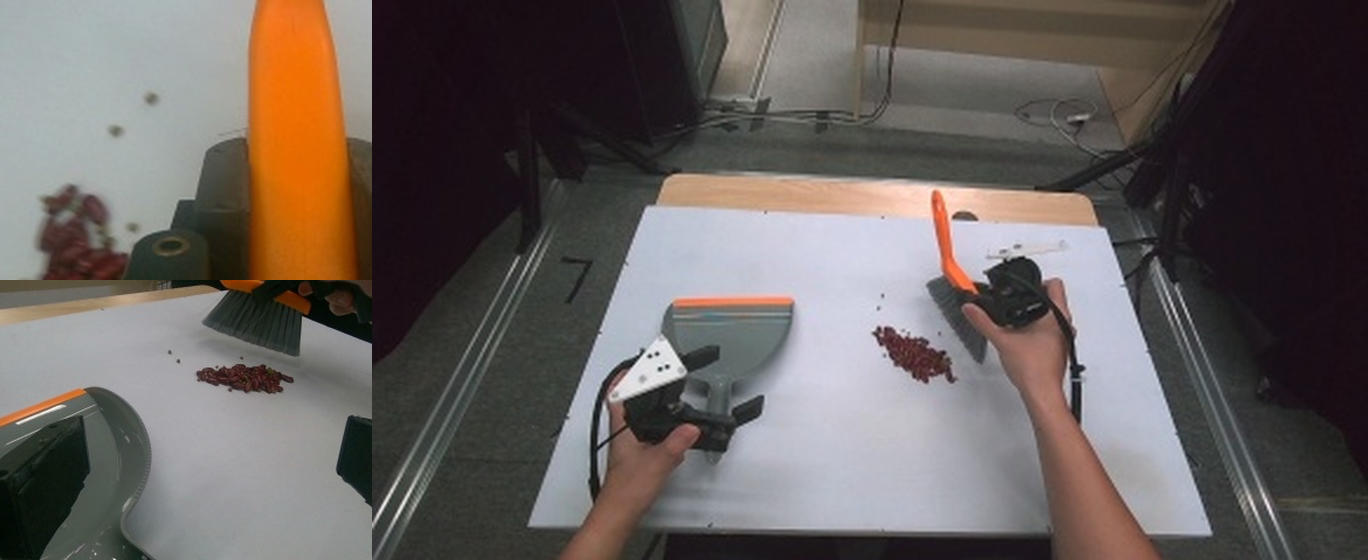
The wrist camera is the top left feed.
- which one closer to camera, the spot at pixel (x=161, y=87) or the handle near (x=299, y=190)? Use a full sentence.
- For the spot at pixel (x=161, y=87) versus the handle near (x=299, y=190), closer to the camera is the handle near (x=299, y=190).
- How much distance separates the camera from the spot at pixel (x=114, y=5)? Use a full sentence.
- The scene depth at the spot at pixel (x=114, y=5) is 0.274 m.
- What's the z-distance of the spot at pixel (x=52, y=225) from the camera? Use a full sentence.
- From the lens, the spot at pixel (x=52, y=225) is about 0.209 m away.
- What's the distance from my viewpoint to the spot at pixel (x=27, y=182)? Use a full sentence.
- Seen from the camera, the spot at pixel (x=27, y=182) lies at a depth of 0.225 m.
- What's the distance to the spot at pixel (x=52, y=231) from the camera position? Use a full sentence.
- In camera coordinates, the spot at pixel (x=52, y=231) has a depth of 0.207 m.
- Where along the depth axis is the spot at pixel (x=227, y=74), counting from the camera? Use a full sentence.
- The distance between the lens and the spot at pixel (x=227, y=74) is 0.229 m.
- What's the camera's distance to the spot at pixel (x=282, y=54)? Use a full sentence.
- Measured from the camera, the spot at pixel (x=282, y=54) is 0.090 m away.
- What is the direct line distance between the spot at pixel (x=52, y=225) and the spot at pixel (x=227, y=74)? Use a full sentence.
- Between the spot at pixel (x=52, y=225) and the spot at pixel (x=227, y=74), the distance is 0.109 m.
